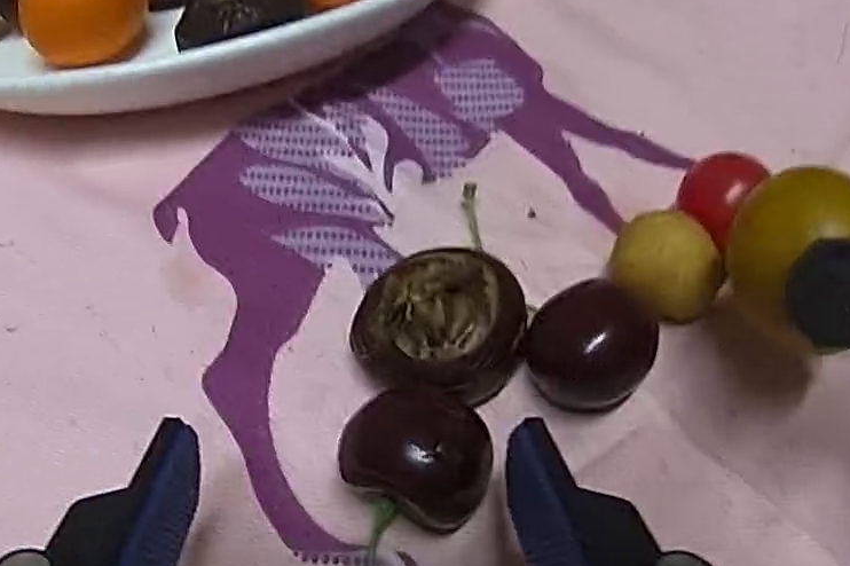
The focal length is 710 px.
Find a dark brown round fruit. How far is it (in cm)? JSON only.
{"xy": [439, 321], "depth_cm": 14.4}
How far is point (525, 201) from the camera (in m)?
0.191
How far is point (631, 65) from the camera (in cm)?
22.6
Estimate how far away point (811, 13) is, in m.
0.242
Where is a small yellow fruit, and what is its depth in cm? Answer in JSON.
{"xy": [668, 259], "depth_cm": 15.1}
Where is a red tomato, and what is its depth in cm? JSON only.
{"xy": [718, 182], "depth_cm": 15.9}
